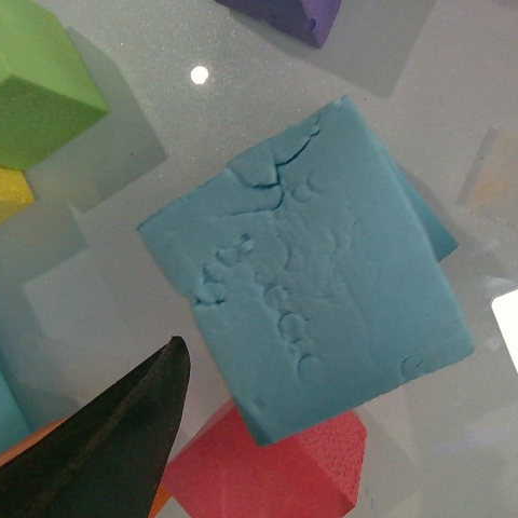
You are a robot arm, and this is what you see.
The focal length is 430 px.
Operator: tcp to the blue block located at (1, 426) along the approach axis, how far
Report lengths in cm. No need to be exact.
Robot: 8 centimeters
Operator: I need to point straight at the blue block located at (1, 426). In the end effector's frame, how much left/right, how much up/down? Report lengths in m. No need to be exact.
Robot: left: 0.19 meters, then down: 0.13 meters
